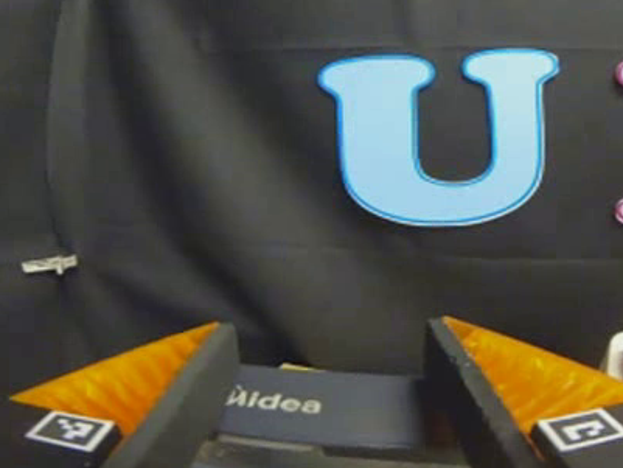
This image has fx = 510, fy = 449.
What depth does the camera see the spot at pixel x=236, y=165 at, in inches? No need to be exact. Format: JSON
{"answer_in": 33}

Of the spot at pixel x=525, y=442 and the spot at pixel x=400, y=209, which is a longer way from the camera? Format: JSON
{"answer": "spot at pixel x=400, y=209"}

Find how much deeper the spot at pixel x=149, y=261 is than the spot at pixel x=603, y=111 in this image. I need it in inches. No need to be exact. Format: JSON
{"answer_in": 15}

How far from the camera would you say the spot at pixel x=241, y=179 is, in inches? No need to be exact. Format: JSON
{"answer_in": 33}

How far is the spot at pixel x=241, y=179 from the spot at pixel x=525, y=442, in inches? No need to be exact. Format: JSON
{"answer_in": 31}

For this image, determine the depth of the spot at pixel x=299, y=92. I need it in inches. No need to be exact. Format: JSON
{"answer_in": 31}

